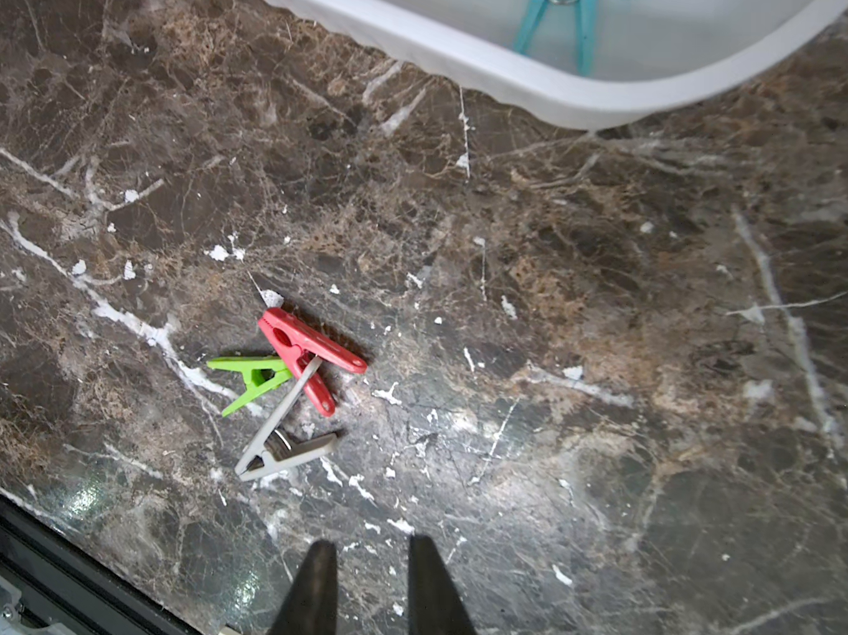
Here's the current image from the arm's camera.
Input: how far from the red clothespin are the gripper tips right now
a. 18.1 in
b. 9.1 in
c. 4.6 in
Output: c. 4.6 in
